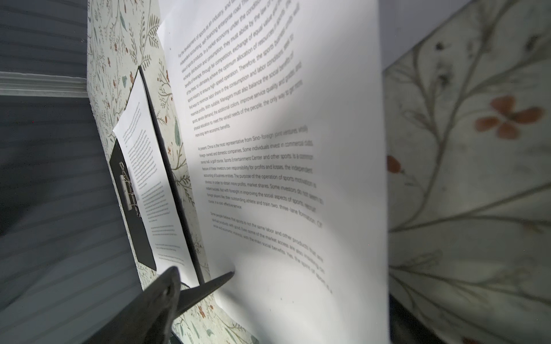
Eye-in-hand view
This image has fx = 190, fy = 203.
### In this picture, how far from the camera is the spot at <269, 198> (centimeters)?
13.6 centimeters

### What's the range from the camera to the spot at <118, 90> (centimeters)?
37.6 centimeters

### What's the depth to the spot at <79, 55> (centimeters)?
58.6 centimeters

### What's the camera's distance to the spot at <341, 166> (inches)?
3.8 inches

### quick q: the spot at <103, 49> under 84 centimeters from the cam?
Yes

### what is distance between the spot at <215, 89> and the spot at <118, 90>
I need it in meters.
0.343 meters

